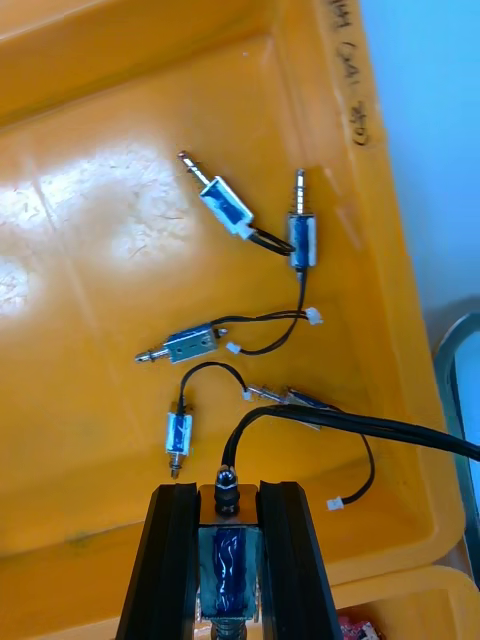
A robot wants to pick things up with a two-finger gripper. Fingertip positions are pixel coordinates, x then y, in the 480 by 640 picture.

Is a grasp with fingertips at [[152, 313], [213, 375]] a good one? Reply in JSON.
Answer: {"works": false, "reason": "blocked"}

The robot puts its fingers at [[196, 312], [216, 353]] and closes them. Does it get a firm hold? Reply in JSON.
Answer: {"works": true}

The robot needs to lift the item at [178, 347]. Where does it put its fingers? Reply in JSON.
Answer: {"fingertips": [[192, 315], [209, 355]]}

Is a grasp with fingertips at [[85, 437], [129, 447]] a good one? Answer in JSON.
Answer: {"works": false, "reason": "misses"}

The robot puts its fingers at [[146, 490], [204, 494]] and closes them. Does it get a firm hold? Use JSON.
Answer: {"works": false, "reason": "misses"}

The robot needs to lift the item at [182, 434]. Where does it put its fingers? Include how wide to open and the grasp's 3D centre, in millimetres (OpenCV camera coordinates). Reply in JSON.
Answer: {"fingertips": [[151, 429], [207, 432]], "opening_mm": 37, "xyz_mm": [-34, 80, 259]}

